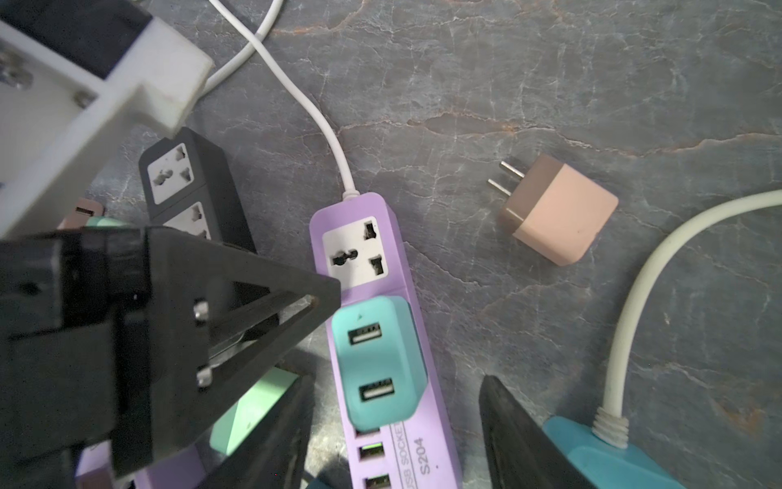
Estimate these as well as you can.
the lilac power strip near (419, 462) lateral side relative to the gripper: right
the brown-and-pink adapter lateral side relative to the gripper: right
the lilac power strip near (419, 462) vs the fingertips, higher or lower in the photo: lower
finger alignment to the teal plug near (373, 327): 0.7 centimetres to the left, 1.3 centimetres up
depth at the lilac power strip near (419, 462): 12.7 centimetres
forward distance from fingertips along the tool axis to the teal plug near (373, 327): 1.6 centimetres
